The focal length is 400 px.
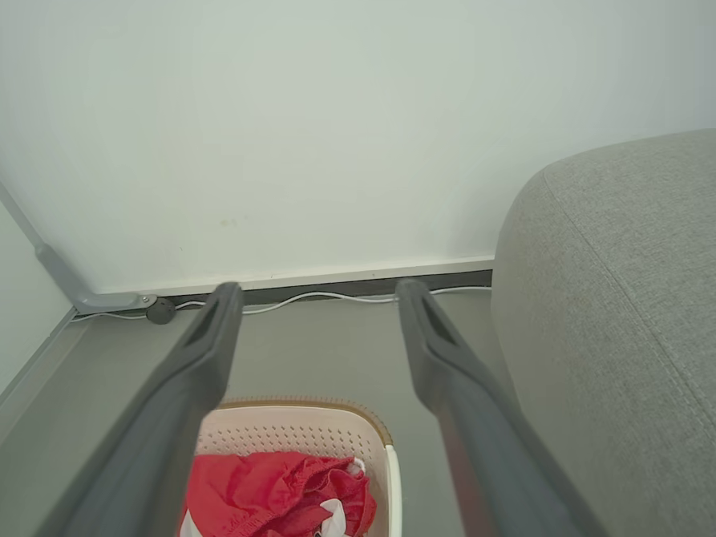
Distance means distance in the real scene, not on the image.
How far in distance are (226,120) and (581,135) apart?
0.506 meters

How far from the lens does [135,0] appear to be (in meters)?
0.471

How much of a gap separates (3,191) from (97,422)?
0.446m

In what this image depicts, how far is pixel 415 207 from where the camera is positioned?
0.658 m

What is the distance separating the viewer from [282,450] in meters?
0.480

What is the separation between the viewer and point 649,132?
57.5cm

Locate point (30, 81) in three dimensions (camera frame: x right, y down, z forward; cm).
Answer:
(-49.5, -28.6, 52.6)

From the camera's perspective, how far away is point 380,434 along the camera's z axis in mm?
402

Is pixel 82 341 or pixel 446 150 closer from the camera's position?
pixel 446 150

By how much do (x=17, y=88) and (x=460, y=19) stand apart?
651 mm

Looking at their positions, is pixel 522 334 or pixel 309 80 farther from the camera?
pixel 309 80

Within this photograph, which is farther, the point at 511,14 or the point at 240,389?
the point at 240,389

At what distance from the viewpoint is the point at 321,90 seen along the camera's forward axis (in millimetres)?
546

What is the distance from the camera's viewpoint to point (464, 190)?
63.6cm

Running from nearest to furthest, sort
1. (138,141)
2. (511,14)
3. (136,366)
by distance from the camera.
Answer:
(511,14) < (138,141) < (136,366)

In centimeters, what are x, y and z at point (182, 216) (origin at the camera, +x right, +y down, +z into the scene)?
(-31.3, -9.3, 67.5)

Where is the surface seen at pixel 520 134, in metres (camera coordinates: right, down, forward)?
(0.226, -0.189, 0.581)

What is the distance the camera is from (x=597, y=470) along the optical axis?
10.83 inches

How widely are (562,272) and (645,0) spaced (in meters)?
0.381

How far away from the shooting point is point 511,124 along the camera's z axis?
0.574m

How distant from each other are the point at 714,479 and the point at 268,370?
555mm

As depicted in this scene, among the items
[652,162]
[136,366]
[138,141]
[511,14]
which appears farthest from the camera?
[136,366]

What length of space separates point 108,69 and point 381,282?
1.821 feet
